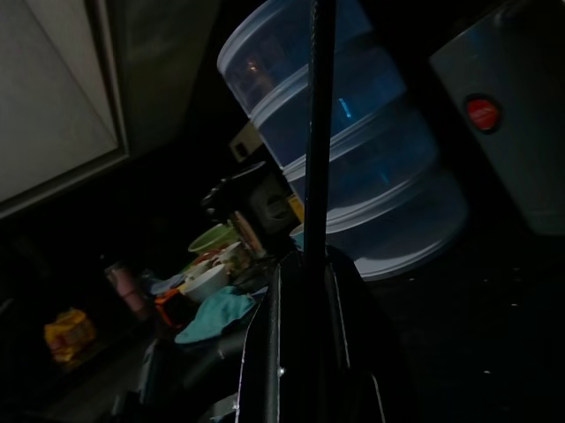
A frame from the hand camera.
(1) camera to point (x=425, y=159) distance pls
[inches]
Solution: It's roughly 19.7 in from the lens.
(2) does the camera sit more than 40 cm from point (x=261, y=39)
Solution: Yes.
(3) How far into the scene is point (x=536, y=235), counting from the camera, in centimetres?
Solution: I'd say 39.8 cm.
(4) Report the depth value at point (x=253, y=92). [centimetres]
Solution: Roughly 54.3 cm from the viewpoint.
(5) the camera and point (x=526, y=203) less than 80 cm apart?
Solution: Yes.
